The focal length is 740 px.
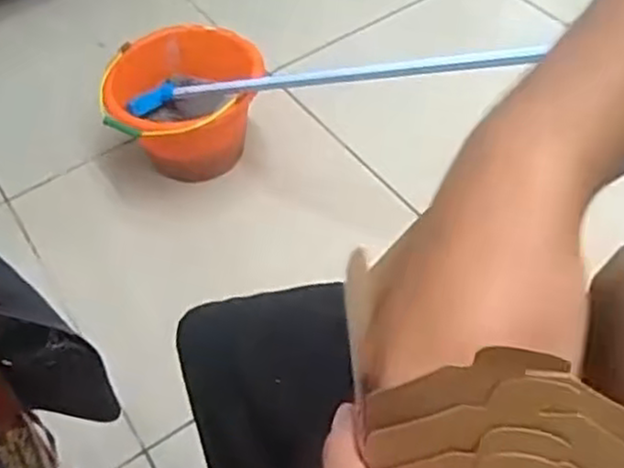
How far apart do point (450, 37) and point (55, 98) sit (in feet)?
3.025

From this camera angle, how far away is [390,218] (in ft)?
4.397

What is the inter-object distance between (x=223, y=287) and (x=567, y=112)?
3.614 ft

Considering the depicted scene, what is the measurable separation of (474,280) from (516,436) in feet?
0.230

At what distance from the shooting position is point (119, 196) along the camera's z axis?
4.426 ft

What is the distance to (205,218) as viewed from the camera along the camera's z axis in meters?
1.343

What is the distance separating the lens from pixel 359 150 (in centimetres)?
135.2

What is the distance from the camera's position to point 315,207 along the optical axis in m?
1.341

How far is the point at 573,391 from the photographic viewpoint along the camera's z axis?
0.710 feet

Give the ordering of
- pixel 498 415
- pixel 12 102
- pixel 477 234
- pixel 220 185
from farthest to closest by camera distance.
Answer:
1. pixel 12 102
2. pixel 220 185
3. pixel 477 234
4. pixel 498 415

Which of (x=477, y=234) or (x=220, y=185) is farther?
(x=220, y=185)

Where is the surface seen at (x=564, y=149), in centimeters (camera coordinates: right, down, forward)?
(9.6, -3.2, 28.7)

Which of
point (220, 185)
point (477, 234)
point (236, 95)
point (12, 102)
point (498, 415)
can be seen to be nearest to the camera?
point (498, 415)

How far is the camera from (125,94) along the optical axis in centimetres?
135.0

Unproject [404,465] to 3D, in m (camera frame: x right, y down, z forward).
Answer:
(0.031, 0.078, 0.252)

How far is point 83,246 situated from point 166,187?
18.6 centimetres

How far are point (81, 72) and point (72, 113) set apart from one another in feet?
0.349

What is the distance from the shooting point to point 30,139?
5.355ft

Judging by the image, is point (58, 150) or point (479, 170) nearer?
point (479, 170)

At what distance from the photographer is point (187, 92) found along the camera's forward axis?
1.326 m

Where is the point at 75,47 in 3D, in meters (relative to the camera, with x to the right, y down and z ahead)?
(-0.565, -0.447, 1.717)

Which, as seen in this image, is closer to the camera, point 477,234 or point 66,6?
point 477,234

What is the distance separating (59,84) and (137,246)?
575 millimetres
